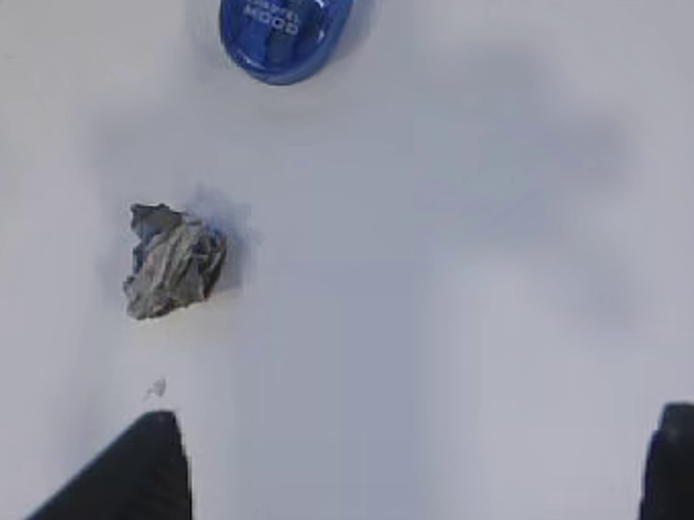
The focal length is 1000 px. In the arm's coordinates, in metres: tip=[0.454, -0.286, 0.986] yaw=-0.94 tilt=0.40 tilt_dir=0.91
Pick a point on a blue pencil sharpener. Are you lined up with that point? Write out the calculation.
Blue pencil sharpener: at (284, 9)
Where the gripper would land: (467, 278)
Error right in the picture ≈ -0.056 m
Error up in the picture ≈ 0.083 m
Picture right, in the arm's axes = (cos(yaw), sin(yaw)) = (cos(-0.94), sin(-0.94)) = (0.590, -0.808)
Picture up, in the arm's axes = (-sin(yaw), cos(yaw)) = (0.808, 0.590)
Move = error right × picture right + error up × picture up = -0.056 × (0.590, -0.808) + 0.083 × (0.808, 0.590) = (0.034, 0.094) m
Goal = tip + move = (0.454, -0.286) + (0.034, 0.094) = (0.488, -0.192) m
Length of the move = √(0.034² + 0.094²) = 0.100 m
Lined up (within 0.02 m)? 0.100 ≥ 0.02, so no
